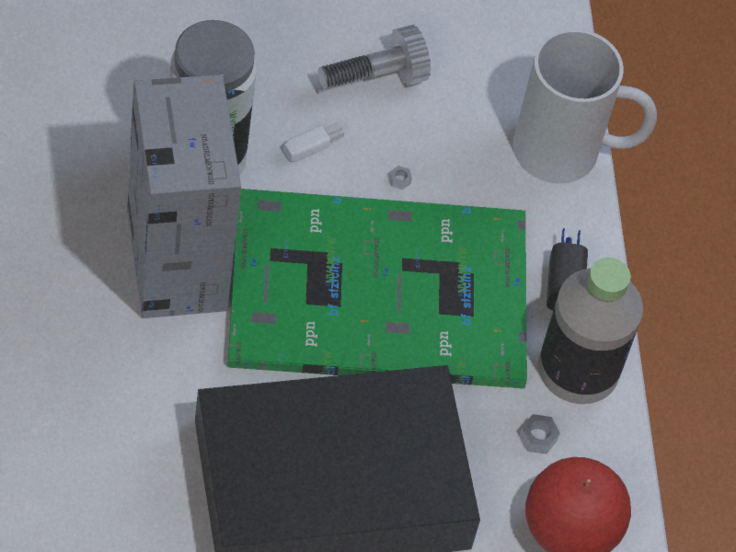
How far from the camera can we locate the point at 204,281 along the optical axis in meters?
2.069

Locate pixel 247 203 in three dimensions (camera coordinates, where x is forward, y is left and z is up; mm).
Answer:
(2154, 96, 57)

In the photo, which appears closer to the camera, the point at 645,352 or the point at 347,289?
the point at 347,289

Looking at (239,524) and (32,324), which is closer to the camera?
(239,524)

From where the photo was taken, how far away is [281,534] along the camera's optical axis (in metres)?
1.961

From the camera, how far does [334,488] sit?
1.985m

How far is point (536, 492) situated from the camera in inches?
78.56

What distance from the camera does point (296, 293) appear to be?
211.5cm

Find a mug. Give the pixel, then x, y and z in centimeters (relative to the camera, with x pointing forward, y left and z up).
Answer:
(569, 124), at (214.0, -15.9, 11.9)

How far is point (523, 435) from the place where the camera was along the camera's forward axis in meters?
2.074

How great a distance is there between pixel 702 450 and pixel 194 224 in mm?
1088

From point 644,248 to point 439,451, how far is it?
110.8 cm

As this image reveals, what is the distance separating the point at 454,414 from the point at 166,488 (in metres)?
0.223

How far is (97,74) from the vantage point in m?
2.220

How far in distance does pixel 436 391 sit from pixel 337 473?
0.104 metres

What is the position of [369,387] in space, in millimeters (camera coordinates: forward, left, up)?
(2033, -1, -84)

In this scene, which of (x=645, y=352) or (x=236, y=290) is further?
(x=645, y=352)

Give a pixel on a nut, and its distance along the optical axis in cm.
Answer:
(542,425), 208.1 cm

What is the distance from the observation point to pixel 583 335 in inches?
79.58
